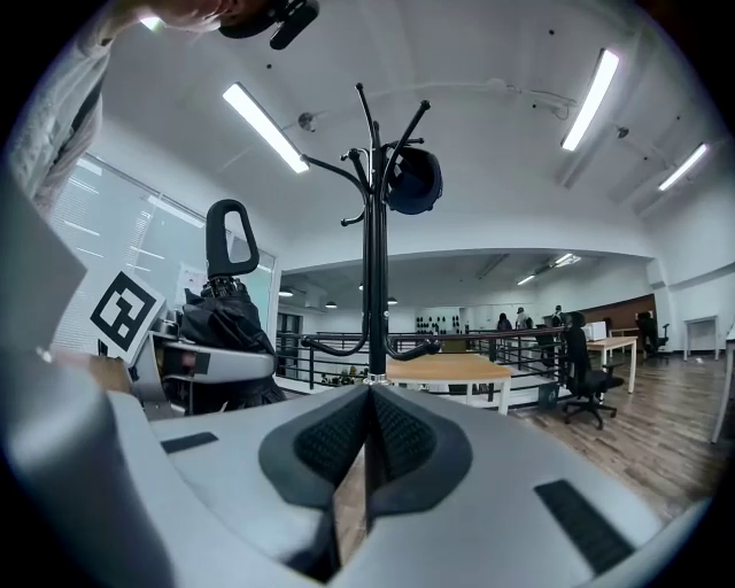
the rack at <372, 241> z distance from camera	1.2 feet.
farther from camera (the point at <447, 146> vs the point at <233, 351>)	The point at <447, 146>.
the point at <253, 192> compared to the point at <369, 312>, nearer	The point at <369, 312>.
